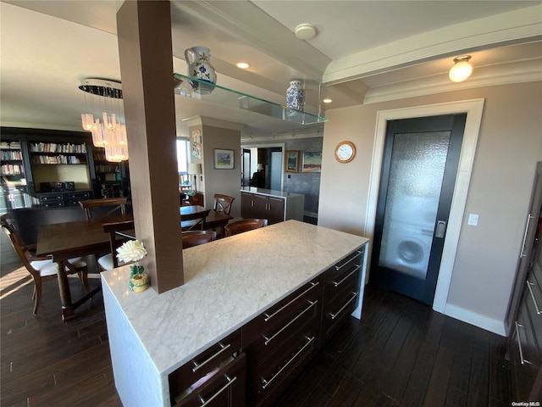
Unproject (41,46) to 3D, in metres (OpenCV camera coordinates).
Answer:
(-1.84, -1.26, 1.75)

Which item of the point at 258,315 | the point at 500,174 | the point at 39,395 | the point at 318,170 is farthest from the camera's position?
the point at 318,170

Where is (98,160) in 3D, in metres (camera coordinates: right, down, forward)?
(-4.89, -1.21, 6.22)

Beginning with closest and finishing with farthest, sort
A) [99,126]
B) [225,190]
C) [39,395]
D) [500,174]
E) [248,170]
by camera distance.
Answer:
[39,395]
[500,174]
[99,126]
[225,190]
[248,170]

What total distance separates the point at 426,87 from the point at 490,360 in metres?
2.45

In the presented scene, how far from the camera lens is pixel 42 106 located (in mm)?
3672

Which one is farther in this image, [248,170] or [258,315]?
[248,170]

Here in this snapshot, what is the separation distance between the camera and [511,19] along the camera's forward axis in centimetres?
118

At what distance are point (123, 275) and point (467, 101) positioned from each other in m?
3.05

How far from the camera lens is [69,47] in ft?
5.80

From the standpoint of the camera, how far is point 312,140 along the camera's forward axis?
6.26 m

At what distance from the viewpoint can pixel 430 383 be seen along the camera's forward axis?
5.19 feet

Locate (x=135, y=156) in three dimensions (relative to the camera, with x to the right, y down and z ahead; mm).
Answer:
(-664, -231, 1077)

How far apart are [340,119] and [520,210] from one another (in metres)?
1.87

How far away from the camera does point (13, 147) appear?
5.01m

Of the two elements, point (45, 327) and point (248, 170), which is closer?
point (45, 327)

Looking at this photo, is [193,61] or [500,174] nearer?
[193,61]

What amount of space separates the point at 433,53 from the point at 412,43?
0.50 ft

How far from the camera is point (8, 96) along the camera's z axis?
10.2ft

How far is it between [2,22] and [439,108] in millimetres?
3473

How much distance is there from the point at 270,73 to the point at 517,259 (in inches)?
104

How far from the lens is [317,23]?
129 cm

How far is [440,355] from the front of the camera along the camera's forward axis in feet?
5.98
